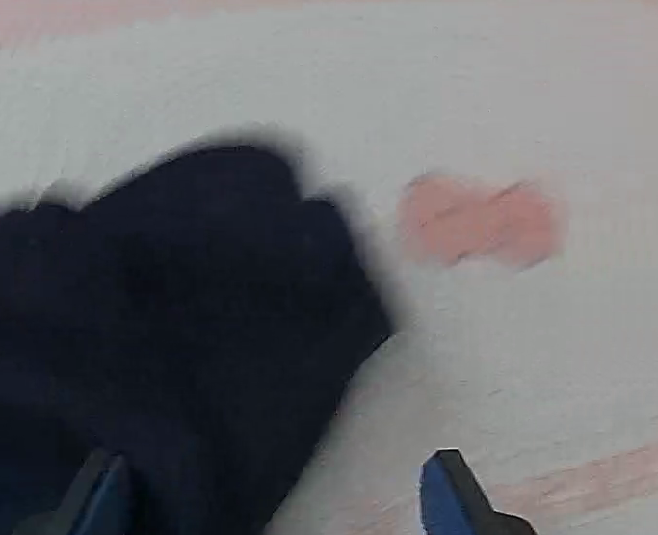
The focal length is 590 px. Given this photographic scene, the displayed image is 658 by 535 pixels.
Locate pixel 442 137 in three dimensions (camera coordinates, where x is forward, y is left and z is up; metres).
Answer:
(0.203, -0.040, 0.045)

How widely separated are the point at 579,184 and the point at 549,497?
10.6cm

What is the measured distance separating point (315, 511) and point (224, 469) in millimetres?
25

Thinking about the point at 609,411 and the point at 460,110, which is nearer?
the point at 609,411

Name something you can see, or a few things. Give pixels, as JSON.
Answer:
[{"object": "shorts", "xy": [42, 375]}]

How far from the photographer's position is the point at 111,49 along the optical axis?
0.240 meters

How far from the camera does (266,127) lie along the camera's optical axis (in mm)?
207

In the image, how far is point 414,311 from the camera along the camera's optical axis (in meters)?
0.166

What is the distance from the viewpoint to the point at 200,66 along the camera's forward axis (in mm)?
228

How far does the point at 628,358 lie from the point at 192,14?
224mm

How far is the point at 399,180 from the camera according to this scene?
0.192 m

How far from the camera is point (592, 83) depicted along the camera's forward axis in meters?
0.221

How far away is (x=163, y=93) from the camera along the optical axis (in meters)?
0.221

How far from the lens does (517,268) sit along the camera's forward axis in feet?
0.567

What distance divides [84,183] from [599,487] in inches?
7.43

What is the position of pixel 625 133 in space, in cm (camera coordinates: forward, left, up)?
(20.5, -11.4, 5.3)

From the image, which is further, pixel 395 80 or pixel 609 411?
pixel 395 80
